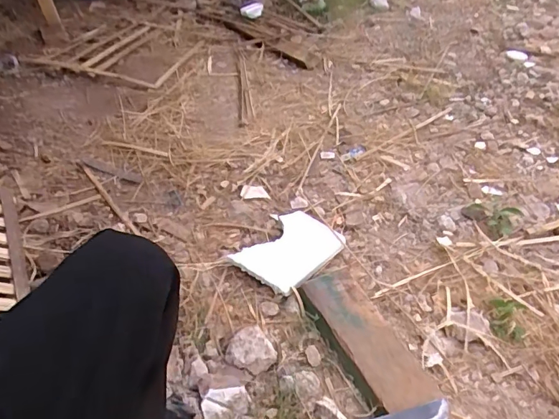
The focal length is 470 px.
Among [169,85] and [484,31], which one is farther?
[484,31]

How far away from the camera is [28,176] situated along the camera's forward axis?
1372mm

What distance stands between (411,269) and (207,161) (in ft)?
2.177

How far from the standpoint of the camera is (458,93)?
74.47 inches

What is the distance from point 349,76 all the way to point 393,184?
80.4 cm

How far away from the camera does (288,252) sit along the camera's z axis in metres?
1.073

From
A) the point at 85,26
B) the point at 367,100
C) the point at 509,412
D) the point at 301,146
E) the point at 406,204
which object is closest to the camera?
the point at 509,412

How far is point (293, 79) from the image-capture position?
79.21 inches

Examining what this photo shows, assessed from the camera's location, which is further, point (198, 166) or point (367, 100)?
point (367, 100)

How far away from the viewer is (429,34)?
8.043 ft

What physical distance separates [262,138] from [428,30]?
144.5 cm

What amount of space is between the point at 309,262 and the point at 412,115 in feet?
3.132

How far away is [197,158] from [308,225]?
0.450m

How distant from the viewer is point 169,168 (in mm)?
1386

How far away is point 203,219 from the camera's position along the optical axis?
123.1cm

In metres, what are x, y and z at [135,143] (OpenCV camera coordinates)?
(-0.447, -0.204, 1.470)

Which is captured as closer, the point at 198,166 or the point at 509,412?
the point at 509,412

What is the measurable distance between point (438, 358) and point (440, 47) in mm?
1805

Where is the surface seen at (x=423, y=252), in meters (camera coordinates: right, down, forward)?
(0.353, 0.105, 1.168)

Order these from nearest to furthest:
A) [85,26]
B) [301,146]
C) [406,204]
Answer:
[406,204], [301,146], [85,26]

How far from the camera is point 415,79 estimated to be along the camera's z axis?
6.319 feet

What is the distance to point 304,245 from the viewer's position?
42.78 inches

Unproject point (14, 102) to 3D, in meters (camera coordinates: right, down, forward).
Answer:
(-0.957, -0.385, 1.714)
